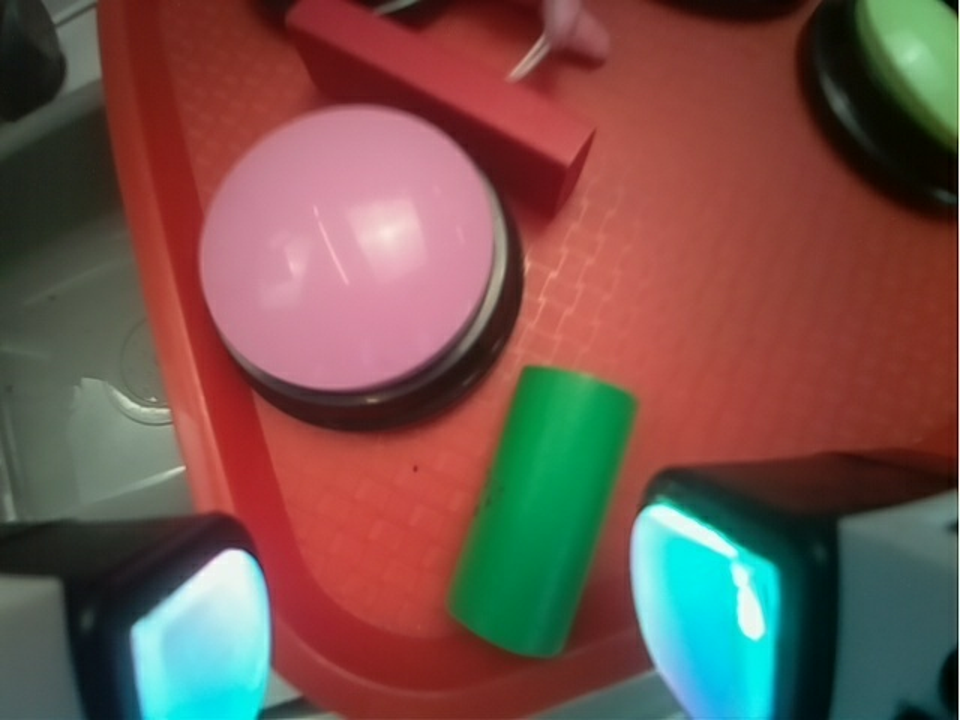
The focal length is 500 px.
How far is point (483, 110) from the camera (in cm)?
12.1
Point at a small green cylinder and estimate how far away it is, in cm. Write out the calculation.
Pixel: (545, 509)
Endpoints: (498, 647), (583, 373)
Span in pixels = sqrt((583 - 498)**2 + (647 - 373)**2) = 287 px
Actual span ~ 6.4 cm
Depth = focal length * actual span / span in pixels = 500 * 6.4 / 287 = 11.1 cm
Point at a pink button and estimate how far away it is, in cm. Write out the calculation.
Pixel: (348, 245)
Endpoints: (241, 355), (453, 143)
Span in pixels = sqrt((453 - 241)**2 + (355 - 143)**2) = 300 px
Actual span ~ 6.9 cm
Depth = focal length * actual span / span in pixels = 500 * 6.9 / 300 = 11.5 cm
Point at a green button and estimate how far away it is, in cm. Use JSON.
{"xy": [914, 45], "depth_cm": 11.6}
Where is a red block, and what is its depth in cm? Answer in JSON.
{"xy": [435, 89], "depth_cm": 12.3}
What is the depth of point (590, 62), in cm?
15.3
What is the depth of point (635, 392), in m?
0.136
